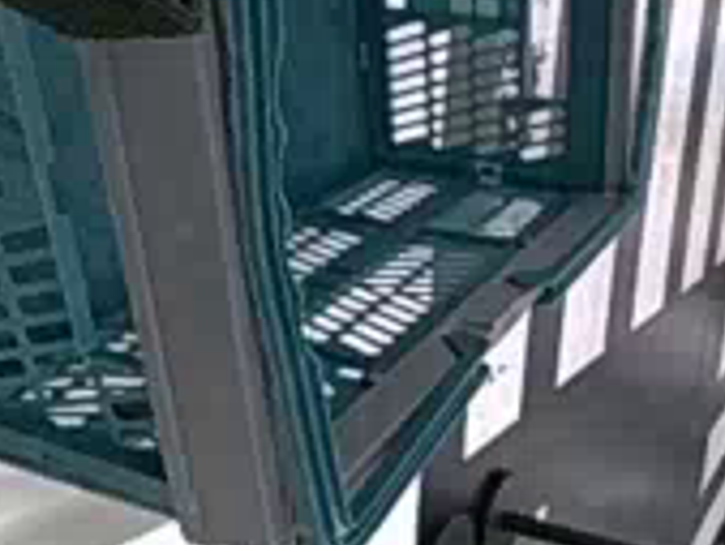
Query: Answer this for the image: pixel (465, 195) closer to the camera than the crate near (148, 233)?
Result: No.
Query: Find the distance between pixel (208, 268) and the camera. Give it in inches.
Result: 8.8 inches.
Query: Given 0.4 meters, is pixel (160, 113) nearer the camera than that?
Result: Yes.
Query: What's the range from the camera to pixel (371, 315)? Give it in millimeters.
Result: 373 millimeters.
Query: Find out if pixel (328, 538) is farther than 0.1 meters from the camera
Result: Yes.
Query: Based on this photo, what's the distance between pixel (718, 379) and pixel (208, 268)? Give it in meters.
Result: 6.786 meters.
